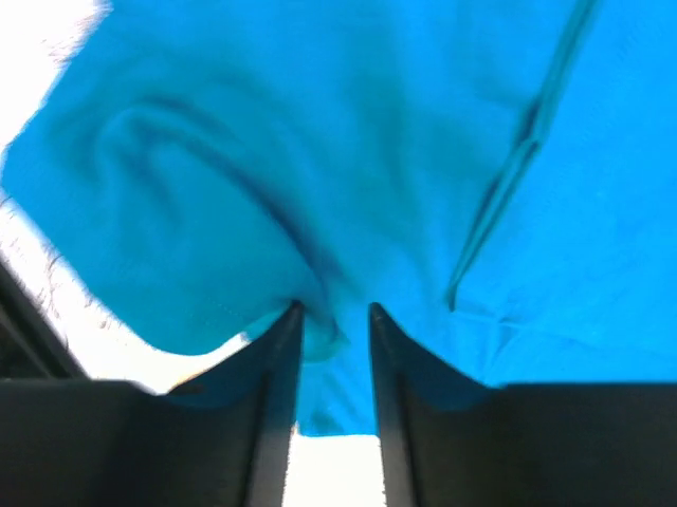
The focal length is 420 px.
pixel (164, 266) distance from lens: 17 cm.
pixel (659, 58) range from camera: 13 cm.
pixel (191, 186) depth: 16 cm.
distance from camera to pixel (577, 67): 13 cm.
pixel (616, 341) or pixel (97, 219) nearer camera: Pixel (97, 219).
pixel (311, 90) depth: 14 cm.
